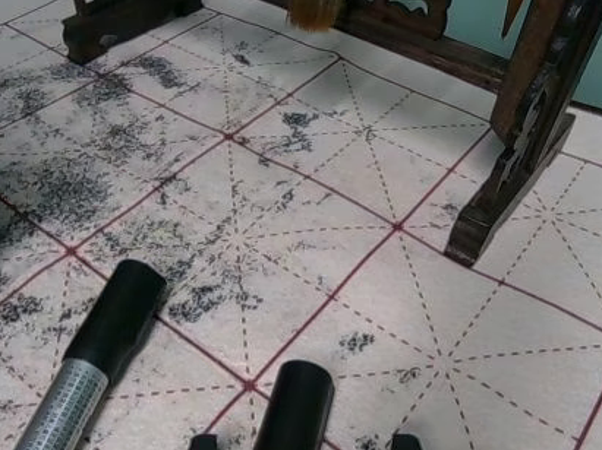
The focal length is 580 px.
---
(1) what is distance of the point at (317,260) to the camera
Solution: Relative to the camera, the point at (317,260) sits at a depth of 238 millimeters.
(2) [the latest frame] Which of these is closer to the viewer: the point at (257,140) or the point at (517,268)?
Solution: Of the point at (257,140) and the point at (517,268), nearest the camera position is the point at (517,268).
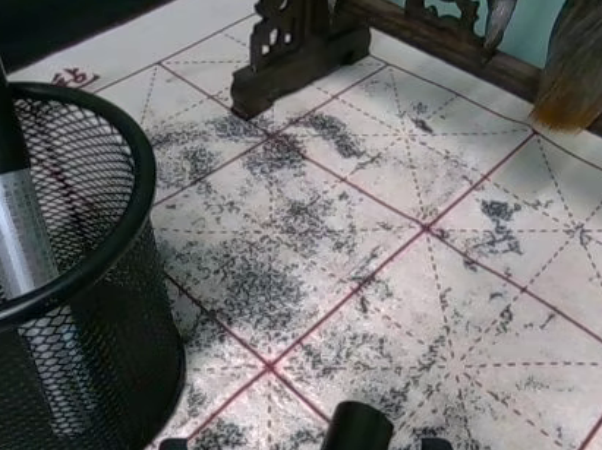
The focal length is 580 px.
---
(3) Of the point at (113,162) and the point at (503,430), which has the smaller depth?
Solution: In the depth comparison of the point at (113,162) and the point at (503,430), the closer one is the point at (113,162).
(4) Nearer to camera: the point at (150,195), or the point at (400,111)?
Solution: Between the point at (150,195) and the point at (400,111), the one closer to the camera is the point at (150,195).
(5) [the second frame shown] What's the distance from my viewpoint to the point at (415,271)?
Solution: From the lens, the point at (415,271) is about 246 millimeters away.
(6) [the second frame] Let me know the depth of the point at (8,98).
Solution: The scene depth at the point at (8,98) is 153 millimeters.
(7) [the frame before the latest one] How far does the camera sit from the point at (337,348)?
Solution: Along the camera's viewing axis, the point at (337,348) is 209 millimeters out.
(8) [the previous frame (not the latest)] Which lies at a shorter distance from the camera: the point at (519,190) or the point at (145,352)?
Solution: The nearer to the camera, of the point at (519,190) and the point at (145,352), is the point at (145,352).
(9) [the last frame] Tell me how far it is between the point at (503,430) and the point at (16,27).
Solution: The straight-line distance between the point at (503,430) and the point at (16,27) is 364 millimeters.
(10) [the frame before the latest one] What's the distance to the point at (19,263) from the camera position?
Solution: The point at (19,263) has a depth from the camera of 232 millimeters.
